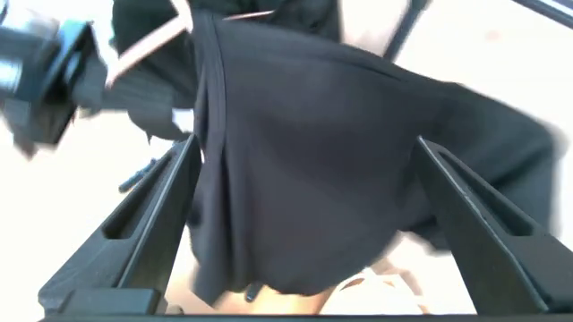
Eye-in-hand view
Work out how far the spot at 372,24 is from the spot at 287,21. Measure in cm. 18.3
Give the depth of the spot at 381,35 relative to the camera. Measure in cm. 59.9
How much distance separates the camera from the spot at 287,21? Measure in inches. 25.5
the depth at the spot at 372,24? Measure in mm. 594
